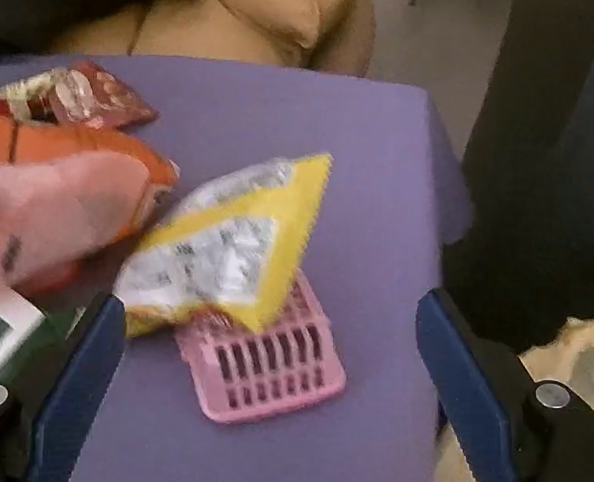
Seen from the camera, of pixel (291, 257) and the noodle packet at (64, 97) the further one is the noodle packet at (64, 97).
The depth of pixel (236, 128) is 320 mm.
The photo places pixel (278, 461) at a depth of 178 mm.
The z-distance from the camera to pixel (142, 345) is 209 mm.
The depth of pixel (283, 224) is 155 mm.
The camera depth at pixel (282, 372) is 177 mm.
